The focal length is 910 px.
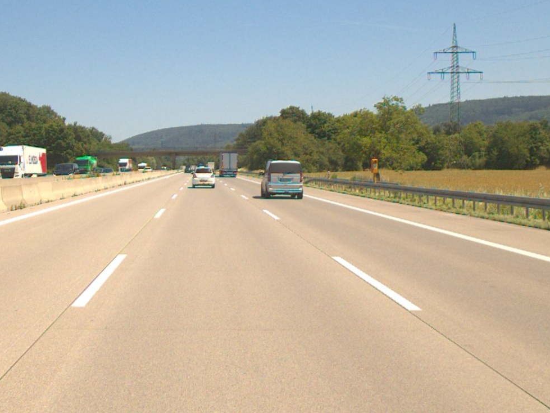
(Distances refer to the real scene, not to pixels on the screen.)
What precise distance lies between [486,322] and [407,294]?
2017 mm

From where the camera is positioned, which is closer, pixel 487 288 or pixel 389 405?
pixel 389 405

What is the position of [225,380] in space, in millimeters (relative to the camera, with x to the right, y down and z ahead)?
(-360, 1183, 6545)

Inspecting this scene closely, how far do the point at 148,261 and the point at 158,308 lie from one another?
16.0 ft

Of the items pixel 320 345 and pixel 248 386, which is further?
pixel 320 345

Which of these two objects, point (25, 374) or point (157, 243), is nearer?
point (25, 374)

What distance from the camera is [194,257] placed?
50.6 ft

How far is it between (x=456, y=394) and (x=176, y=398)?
191cm

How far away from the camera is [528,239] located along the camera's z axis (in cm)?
2029

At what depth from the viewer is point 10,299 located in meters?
10.3

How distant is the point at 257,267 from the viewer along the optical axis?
1397 centimetres

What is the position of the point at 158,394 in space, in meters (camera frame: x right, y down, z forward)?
(-0.78, 1.19, 6.07)

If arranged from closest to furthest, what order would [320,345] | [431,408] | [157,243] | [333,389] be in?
[431,408] → [333,389] → [320,345] → [157,243]

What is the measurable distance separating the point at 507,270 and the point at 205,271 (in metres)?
4.61

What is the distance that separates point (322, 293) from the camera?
11.2m

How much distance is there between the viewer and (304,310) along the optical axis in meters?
9.89

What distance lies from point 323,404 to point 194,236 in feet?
46.7

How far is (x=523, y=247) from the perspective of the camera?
18203 millimetres

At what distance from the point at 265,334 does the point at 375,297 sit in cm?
275

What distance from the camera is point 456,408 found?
5951mm

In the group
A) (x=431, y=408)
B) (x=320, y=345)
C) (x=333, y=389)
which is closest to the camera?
(x=431, y=408)

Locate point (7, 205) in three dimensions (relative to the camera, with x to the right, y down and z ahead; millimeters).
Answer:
(-9050, -28, 30214)

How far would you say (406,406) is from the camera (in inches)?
234
